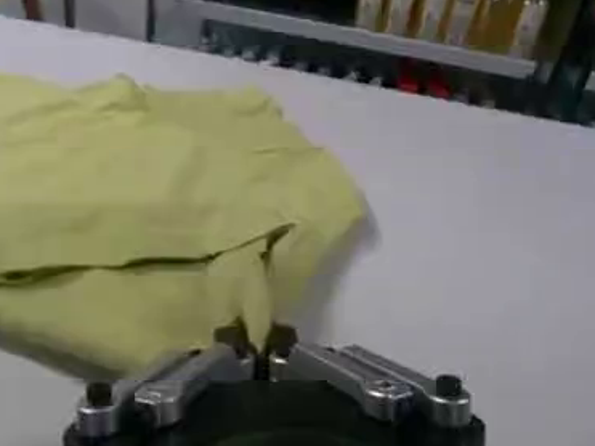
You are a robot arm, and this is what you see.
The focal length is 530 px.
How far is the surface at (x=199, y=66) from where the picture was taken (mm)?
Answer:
614 mm, roughly.
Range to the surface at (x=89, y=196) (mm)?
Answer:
That's 327 mm.
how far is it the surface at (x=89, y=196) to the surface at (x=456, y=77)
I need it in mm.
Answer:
About 1342 mm apart.
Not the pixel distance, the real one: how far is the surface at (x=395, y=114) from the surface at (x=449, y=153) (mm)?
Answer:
Looks like 96 mm.
